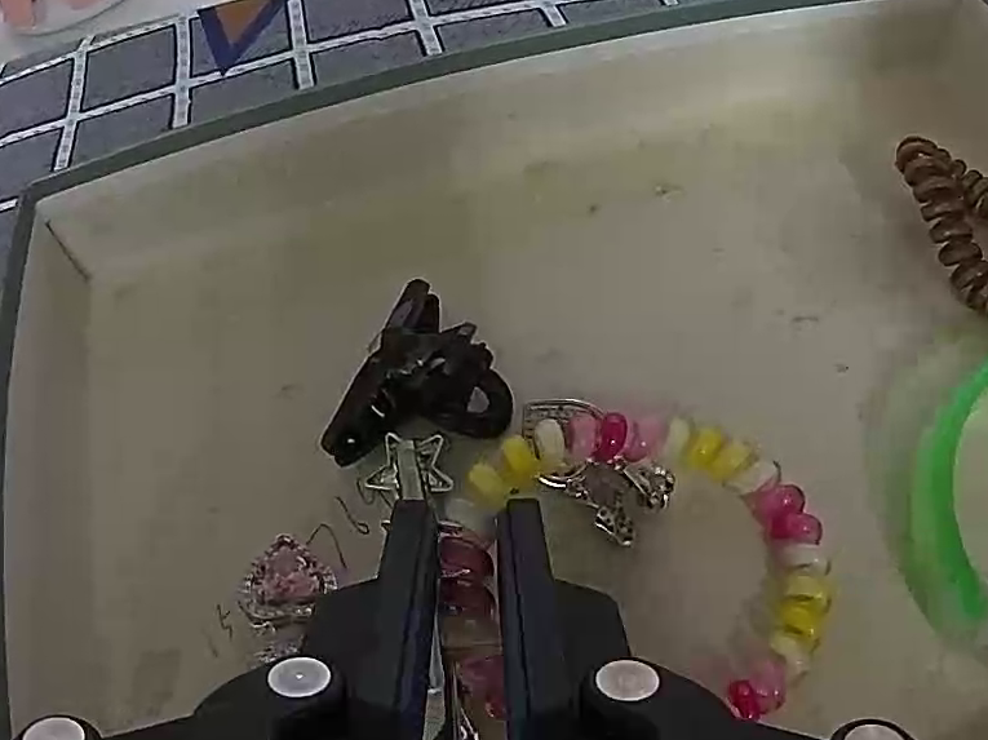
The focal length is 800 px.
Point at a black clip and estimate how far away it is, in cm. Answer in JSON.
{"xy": [430, 372], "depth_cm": 15.1}
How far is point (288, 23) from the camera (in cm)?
26.7
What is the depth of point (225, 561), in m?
0.148
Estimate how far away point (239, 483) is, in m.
0.158
